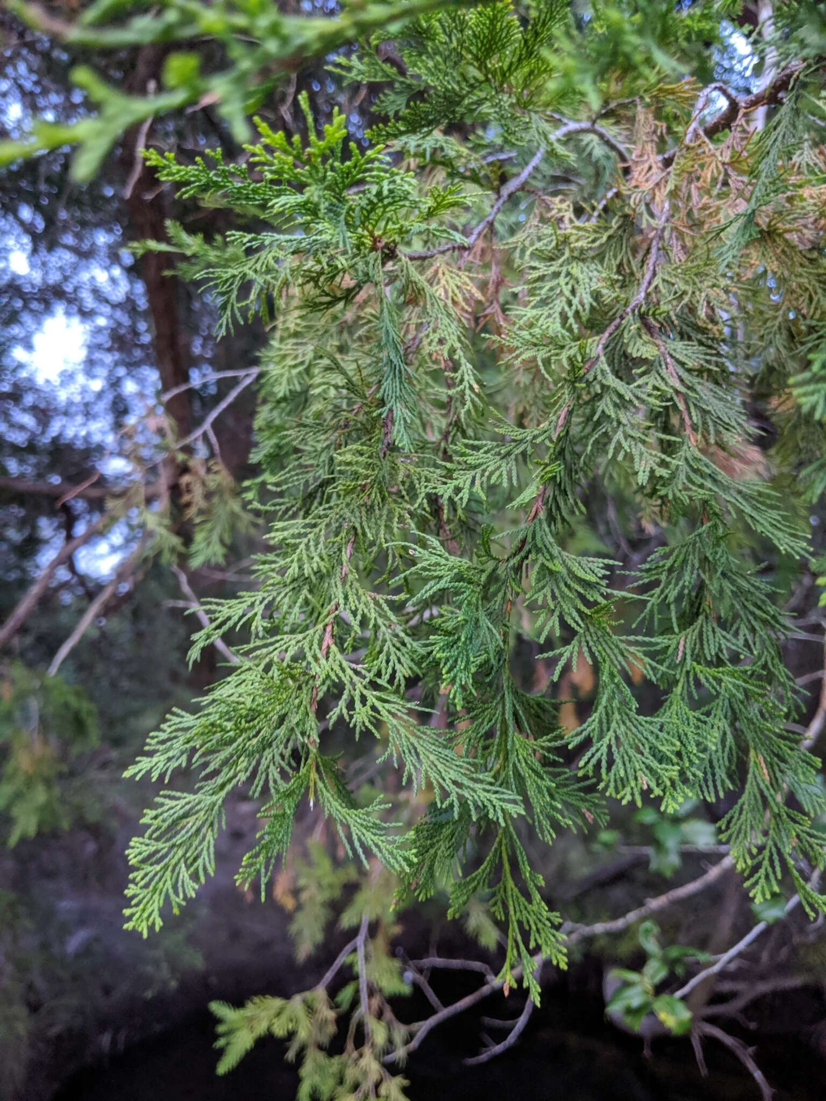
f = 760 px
- From where this photo was taken, how far away is the bare branch fork at 571,936 (mm)? Leave out the unit.
= 579
- What distance separates the spot at 12,724 from the camera (mm)? Leave out the unit.
= 576
- Determine whether the spot at 700,598 is positioned at a distance of less than 700 millimeters from the camera. True or false?
= true
- Compute the norm of the vector from the bare branch fork at 571,936 to the spot at 700,598. Report lengths in mm. Leave out the unit.
= 382
- Would you say the spot at 324,452 is behind the spot at 11,306, depth-wise, from the camera's view? True or false?
= false
- Length of the straight line joining the spot at 324,452 and the spot at 12,724 (mm)? Leave out the unit.
= 404
